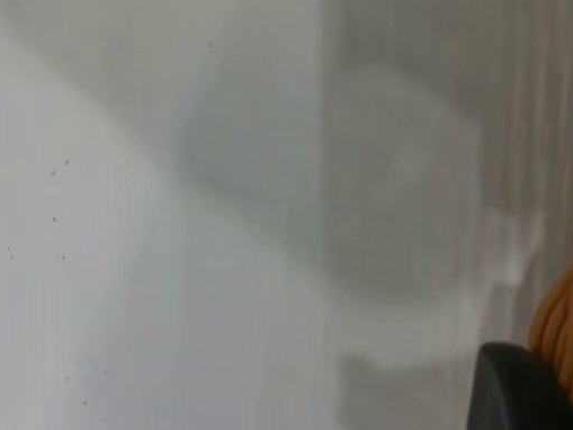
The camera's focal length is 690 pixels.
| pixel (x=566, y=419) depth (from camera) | 10.2 cm |
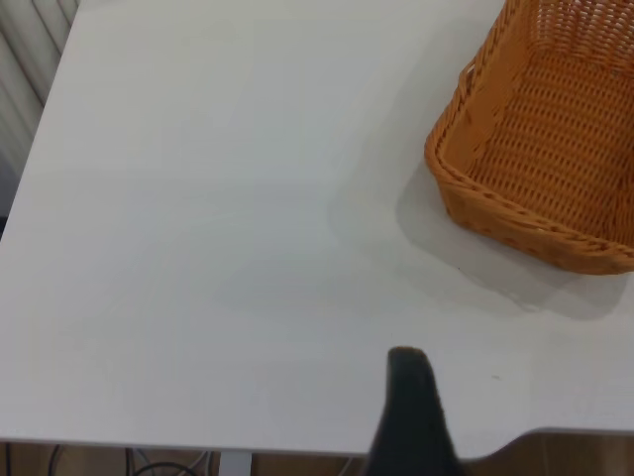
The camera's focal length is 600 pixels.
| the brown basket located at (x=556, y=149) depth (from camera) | 56.2 cm |
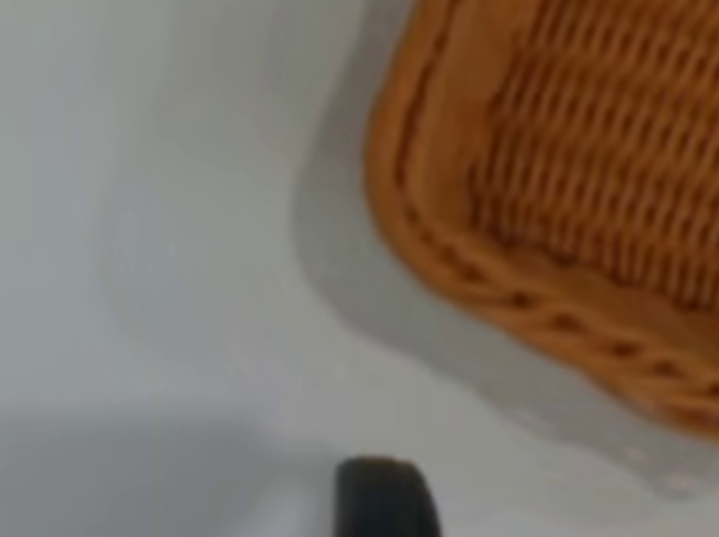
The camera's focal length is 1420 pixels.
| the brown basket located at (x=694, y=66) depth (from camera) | 44.8 cm |
